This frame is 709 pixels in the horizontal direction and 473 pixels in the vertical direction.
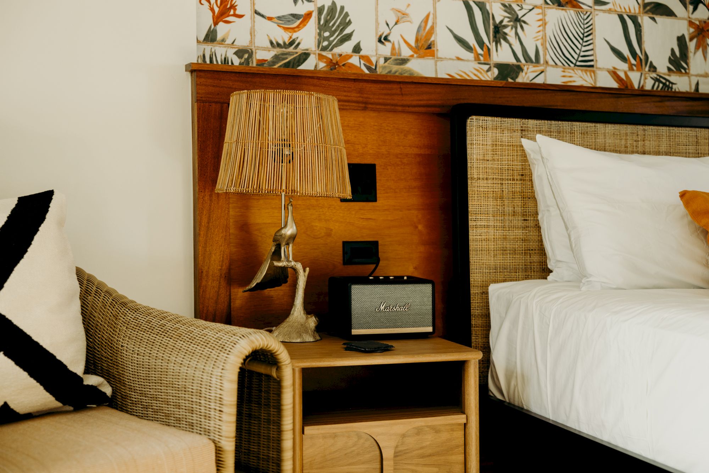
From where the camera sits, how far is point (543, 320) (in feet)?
5.08

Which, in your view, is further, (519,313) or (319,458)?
(519,313)

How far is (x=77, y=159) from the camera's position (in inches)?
65.4

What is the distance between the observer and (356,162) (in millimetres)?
1851

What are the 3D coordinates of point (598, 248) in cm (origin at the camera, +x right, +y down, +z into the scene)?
(66, 3, 162)

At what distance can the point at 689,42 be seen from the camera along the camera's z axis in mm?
2260

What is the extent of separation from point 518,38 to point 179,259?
1.36m

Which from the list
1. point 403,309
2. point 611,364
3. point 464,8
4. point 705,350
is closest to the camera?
point 705,350

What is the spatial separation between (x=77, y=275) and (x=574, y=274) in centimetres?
135

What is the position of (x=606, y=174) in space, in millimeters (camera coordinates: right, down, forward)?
(720, -176, 1709)

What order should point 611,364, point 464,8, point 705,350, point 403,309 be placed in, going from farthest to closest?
1. point 464,8
2. point 403,309
3. point 611,364
4. point 705,350

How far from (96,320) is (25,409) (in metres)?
0.27

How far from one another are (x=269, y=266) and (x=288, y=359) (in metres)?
0.52

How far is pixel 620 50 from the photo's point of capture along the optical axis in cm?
218

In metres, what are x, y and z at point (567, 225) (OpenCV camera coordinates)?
(0.61, -0.03, 1.70)

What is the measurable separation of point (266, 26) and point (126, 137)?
0.55 meters

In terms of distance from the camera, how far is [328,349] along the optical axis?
1.46 m

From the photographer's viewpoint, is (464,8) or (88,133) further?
(464,8)

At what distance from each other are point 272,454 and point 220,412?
284 mm

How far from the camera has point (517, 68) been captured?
81.9 inches

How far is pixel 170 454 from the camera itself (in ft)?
3.11

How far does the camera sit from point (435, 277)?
192cm

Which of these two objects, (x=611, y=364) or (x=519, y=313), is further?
(x=519, y=313)
